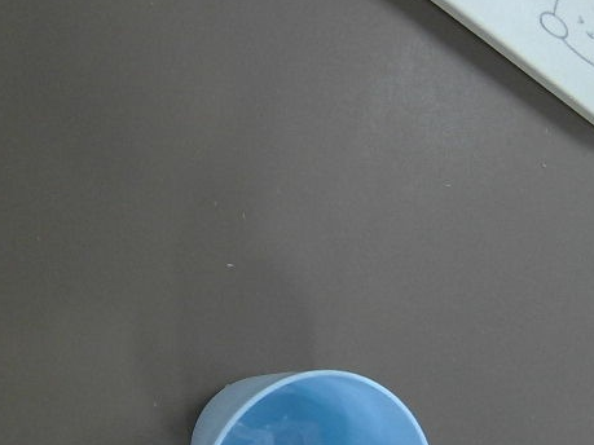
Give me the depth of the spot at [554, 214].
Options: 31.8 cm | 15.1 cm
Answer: 31.8 cm
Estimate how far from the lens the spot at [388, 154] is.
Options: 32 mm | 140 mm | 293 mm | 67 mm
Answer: 293 mm
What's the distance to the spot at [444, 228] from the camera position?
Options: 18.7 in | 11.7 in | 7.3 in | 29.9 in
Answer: 11.7 in
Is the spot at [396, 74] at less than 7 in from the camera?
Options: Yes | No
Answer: No
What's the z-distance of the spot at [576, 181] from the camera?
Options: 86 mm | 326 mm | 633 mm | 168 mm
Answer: 326 mm
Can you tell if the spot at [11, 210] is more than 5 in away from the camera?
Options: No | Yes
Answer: Yes
